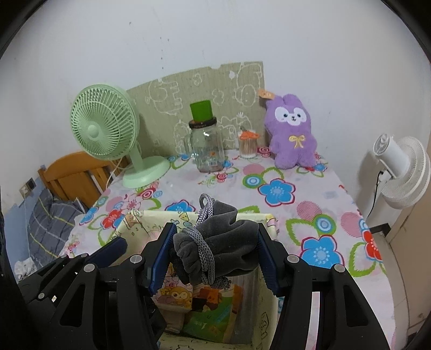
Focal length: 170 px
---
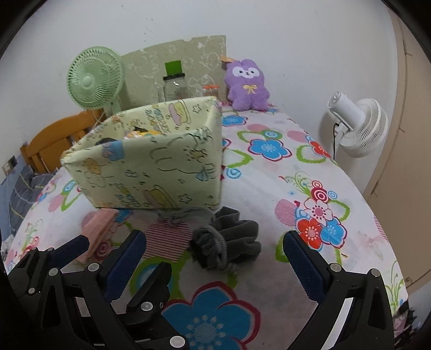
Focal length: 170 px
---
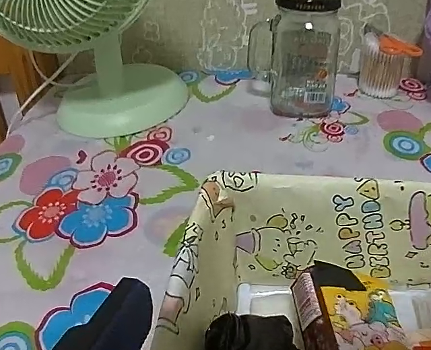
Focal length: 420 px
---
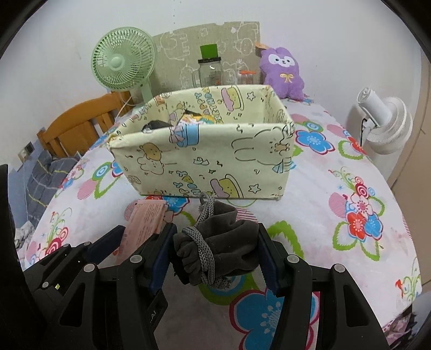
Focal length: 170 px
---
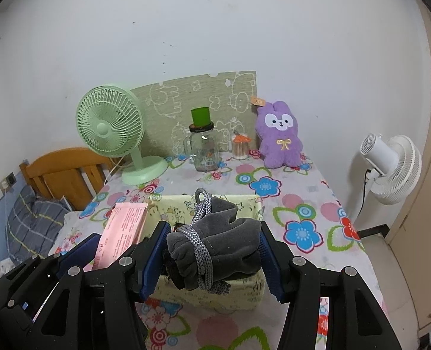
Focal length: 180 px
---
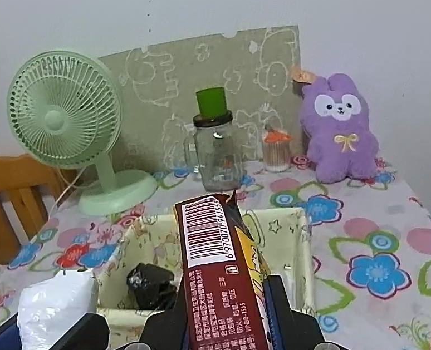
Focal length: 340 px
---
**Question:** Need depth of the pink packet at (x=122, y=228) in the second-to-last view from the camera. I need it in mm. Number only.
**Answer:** 136

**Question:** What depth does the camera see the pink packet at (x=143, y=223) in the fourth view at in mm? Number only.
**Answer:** 153

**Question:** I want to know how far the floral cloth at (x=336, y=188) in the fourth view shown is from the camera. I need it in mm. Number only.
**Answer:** 183

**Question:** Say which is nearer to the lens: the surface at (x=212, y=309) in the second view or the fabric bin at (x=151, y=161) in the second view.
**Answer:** surface at (x=212, y=309) in the second view

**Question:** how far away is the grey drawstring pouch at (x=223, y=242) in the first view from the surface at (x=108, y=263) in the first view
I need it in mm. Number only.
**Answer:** 109

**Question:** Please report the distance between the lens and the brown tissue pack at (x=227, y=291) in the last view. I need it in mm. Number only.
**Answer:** 90

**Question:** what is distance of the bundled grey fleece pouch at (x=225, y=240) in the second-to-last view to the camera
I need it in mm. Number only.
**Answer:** 95

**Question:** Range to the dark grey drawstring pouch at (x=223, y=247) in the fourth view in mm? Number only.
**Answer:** 92

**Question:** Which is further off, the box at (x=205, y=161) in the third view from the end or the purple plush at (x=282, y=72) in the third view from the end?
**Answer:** purple plush

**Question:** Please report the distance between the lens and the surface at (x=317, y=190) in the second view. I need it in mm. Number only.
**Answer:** 198

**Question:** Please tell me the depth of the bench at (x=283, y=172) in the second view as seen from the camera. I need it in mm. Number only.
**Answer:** 232

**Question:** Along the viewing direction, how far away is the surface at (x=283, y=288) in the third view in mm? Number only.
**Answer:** 260

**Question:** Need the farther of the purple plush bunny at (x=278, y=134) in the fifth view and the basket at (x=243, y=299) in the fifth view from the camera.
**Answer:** purple plush bunny

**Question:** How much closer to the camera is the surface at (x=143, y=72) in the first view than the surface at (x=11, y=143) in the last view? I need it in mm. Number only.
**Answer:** 375

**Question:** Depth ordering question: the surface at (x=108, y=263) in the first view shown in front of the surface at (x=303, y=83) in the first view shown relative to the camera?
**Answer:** Yep.

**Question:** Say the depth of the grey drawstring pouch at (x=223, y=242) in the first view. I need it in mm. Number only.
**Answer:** 94

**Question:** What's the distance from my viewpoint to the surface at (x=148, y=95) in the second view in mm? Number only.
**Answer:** 565

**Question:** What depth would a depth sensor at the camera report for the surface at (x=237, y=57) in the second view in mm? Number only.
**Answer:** 480

